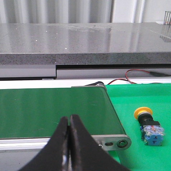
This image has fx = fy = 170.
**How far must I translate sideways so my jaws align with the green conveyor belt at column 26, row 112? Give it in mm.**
77 mm to the left.

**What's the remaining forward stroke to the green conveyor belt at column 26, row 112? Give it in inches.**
~6.9 in.

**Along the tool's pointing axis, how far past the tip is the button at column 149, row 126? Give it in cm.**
~18.3 cm.

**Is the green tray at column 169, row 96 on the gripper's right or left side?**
Right.

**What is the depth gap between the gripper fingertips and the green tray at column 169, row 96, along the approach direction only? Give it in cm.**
~33.6 cm.

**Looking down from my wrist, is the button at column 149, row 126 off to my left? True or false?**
False.

